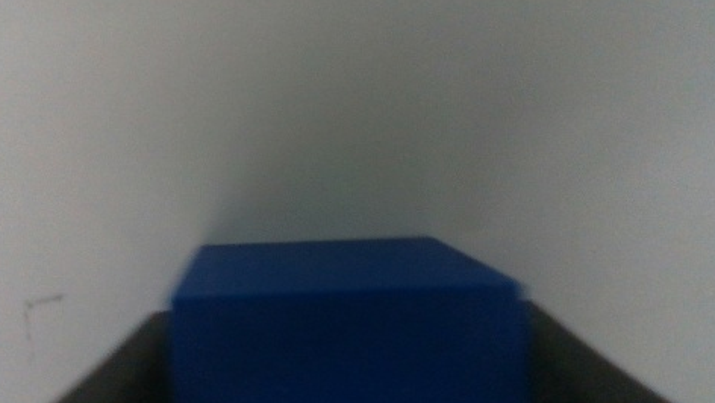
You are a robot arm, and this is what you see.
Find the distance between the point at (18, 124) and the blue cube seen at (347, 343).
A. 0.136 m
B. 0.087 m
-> B. 0.087 m
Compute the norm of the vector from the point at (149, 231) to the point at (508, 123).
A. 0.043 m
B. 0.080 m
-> B. 0.080 m
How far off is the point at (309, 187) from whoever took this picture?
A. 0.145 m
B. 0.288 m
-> A. 0.145 m
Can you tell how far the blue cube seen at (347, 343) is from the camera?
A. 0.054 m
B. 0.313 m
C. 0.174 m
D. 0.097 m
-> D. 0.097 m
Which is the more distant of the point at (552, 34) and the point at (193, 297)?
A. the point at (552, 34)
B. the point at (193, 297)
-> A. the point at (552, 34)
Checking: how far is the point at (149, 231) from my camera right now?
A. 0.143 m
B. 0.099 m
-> A. 0.143 m
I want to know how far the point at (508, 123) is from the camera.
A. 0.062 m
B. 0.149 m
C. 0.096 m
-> B. 0.149 m
